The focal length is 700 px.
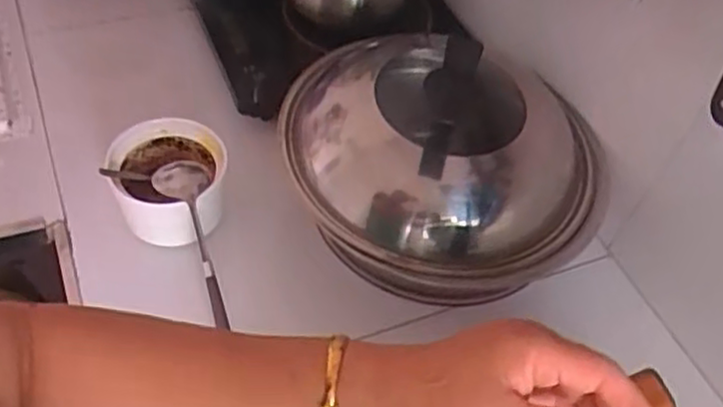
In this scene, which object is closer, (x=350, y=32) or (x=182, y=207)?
(x=182, y=207)

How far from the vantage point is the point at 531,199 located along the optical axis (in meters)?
0.74

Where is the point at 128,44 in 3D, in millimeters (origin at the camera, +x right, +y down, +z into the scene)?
(-393, -268, 1175)

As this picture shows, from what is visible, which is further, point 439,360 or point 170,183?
point 170,183

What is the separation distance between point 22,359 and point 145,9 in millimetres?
909

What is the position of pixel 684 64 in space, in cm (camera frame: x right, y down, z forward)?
(30.6, -13.2, 67.3)

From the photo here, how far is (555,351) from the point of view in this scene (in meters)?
0.34

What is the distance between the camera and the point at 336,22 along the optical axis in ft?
3.30

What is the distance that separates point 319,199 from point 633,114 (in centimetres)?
35.0

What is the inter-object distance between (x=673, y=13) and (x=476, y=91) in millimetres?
204

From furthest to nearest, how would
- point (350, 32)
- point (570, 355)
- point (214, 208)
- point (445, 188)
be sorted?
1. point (350, 32)
2. point (214, 208)
3. point (445, 188)
4. point (570, 355)

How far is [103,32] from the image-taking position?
1163mm

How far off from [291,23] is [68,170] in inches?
20.67

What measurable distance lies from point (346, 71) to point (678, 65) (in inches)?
13.78

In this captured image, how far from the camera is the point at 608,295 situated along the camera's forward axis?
849mm

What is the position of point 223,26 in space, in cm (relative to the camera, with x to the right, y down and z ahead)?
(-21.3, -27.2, 107.5)

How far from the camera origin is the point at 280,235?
82.3cm

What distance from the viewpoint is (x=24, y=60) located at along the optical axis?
40.42 inches

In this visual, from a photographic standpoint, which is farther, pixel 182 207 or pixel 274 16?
pixel 274 16

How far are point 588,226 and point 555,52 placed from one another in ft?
0.62

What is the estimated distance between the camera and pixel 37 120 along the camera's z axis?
3.016ft

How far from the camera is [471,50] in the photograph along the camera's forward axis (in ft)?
2.34

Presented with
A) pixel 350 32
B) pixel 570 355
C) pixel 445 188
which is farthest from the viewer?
pixel 350 32
